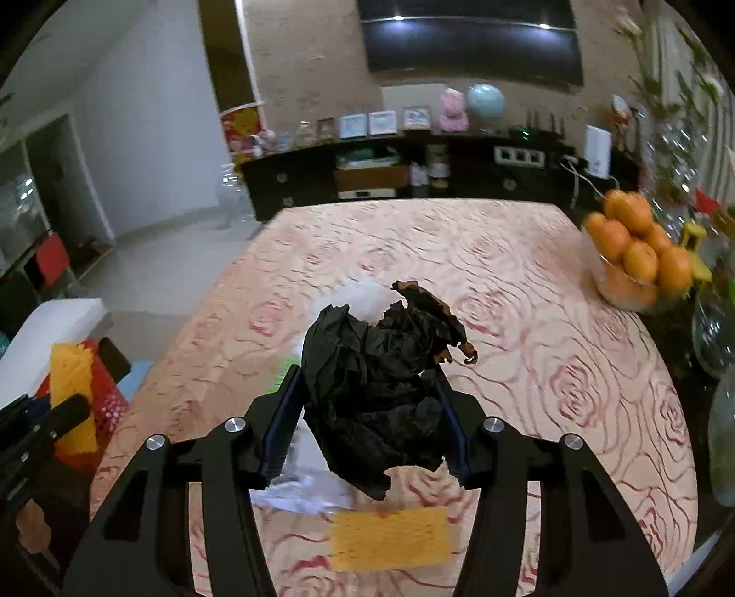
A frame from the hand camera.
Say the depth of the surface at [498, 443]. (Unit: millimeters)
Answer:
Approximately 64 mm.
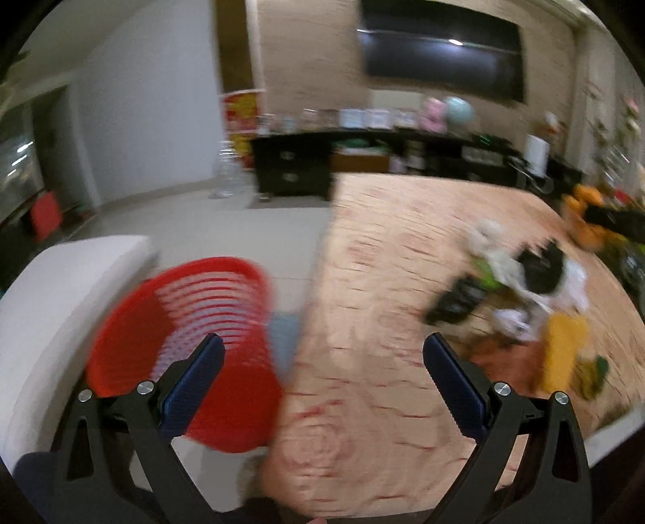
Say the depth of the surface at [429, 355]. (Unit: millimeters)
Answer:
Approximately 102 mm.
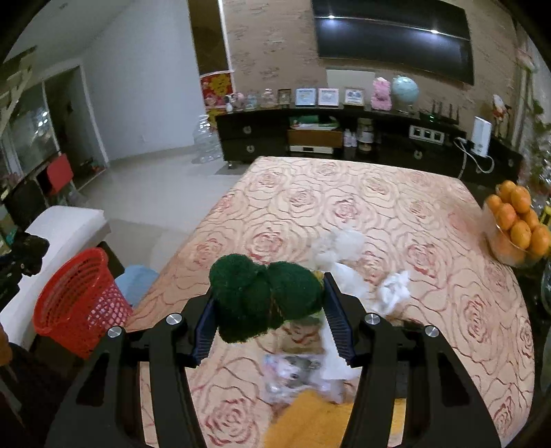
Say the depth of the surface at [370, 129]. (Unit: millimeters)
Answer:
Approximately 1208 mm.
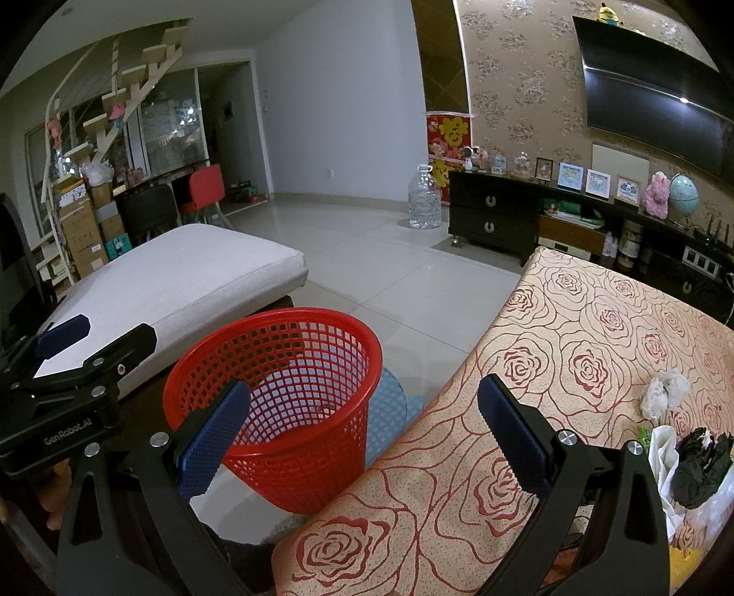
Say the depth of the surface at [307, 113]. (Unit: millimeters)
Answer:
Approximately 2387 mm.
